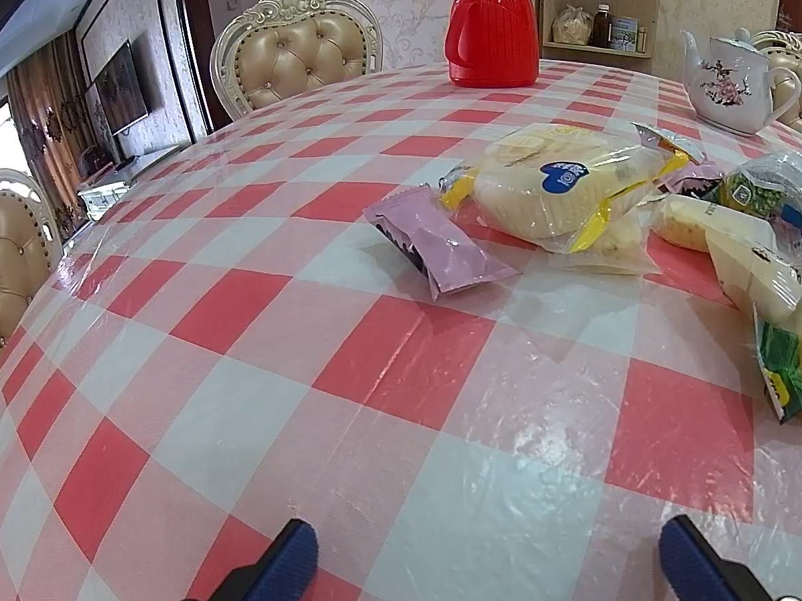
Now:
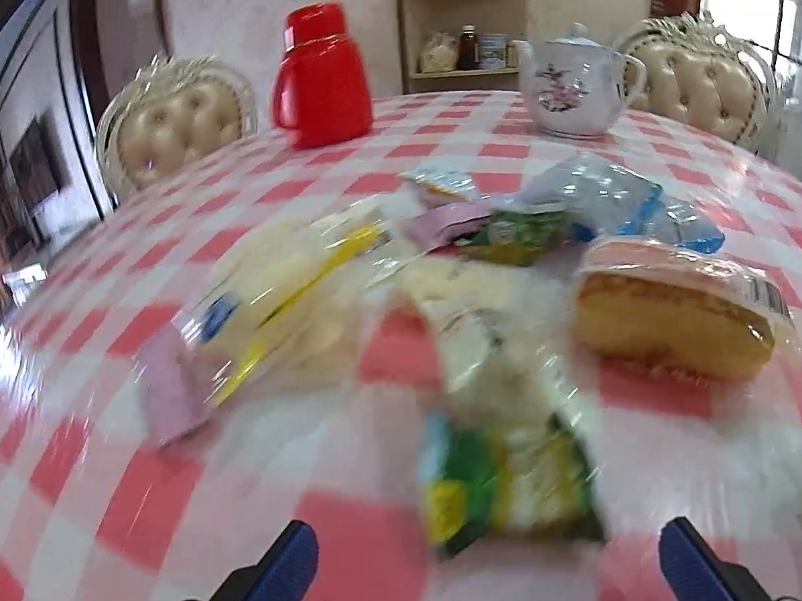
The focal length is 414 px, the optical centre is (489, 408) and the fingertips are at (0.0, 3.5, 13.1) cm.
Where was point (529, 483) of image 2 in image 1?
out of view
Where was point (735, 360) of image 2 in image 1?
out of view
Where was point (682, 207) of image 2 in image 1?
out of view
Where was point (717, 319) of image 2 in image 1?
out of view
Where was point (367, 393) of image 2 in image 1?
[660, 291]
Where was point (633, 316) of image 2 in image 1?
out of view
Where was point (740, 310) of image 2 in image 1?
out of view
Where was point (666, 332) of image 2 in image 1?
out of view
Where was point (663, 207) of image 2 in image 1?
out of view
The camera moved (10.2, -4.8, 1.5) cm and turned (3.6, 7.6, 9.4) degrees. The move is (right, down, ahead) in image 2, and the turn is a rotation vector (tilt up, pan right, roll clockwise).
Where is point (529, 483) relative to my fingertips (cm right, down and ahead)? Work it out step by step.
In image 1: out of view, so can't triangulate
Depth ~ 12.8 cm
Right of the camera = (x - centre x) * depth / focal length = (529 - 489) * 12.8 / 414 = 1.2 cm
Down from the camera = (y - centre y) * depth / focal length = (483 - 408) * 12.8 / 414 = 2.3 cm
From the fingertips = (right, down, depth) - fingertips = (1.2, 2.3, 12.8) - (0.0, 3.5, 13.1) = (1.2, -1.2, -0.3) cm
Would the fingertips close on that exact spot? maybe
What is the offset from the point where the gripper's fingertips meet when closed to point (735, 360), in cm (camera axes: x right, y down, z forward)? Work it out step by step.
In image 1: out of view, so can't triangulate
Depth ~ 15.5 cm
Right of the camera ~ 10.6 cm
Down from the camera ~ -2.1 cm
From the fingertips = (right, down, depth) - fingertips = (10.6, -2.1, 15.5) - (0.0, 3.5, 13.1) = (10.6, -5.6, 2.4) cm
Would the fingertips close on that exact spot? no
